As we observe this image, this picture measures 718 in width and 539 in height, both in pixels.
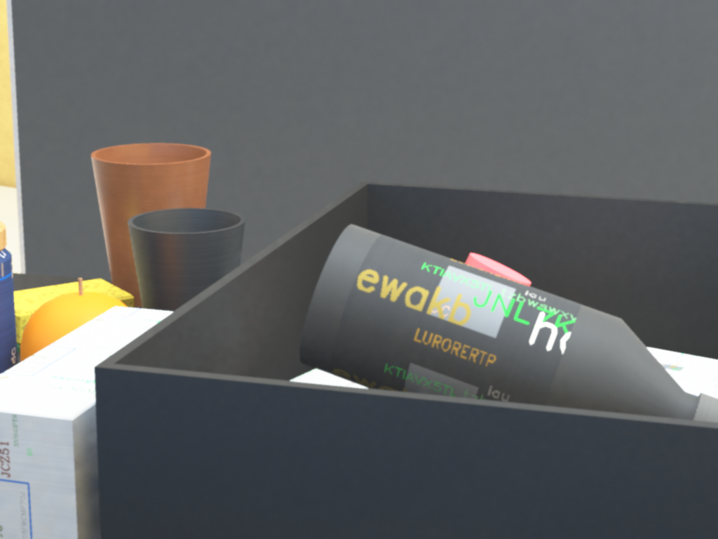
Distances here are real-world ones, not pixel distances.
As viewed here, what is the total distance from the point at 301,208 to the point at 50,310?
60.9 centimetres

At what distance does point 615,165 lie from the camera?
1.41 meters

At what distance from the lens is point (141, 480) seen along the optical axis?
62.9cm

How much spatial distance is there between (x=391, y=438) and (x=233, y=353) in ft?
0.62

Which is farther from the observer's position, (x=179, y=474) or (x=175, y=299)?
(x=175, y=299)

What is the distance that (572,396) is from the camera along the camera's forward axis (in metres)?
0.65

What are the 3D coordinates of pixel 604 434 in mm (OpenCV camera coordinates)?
(92, 61, 570)

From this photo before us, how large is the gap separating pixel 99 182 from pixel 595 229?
1.247ft

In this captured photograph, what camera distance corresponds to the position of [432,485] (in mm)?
594

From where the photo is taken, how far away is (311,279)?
88.5 cm

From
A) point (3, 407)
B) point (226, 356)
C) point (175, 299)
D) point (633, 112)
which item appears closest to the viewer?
point (3, 407)

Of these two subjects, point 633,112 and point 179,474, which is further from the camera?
point 633,112

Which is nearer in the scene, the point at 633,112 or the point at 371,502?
the point at 371,502

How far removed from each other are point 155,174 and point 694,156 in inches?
21.04

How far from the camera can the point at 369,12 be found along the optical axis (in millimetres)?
1429

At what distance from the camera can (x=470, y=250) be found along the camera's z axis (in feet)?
3.21

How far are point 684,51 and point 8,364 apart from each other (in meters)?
0.71

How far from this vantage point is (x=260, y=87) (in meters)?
1.47

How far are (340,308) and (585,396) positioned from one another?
11.2cm

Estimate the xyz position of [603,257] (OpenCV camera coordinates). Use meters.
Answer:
(0.153, -0.007, 0.957)

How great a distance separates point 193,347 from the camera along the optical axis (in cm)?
71.2

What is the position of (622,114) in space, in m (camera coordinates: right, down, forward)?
(0.240, -0.142, 1.393)

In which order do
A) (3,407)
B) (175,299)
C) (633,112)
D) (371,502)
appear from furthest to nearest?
1. (633,112)
2. (175,299)
3. (3,407)
4. (371,502)
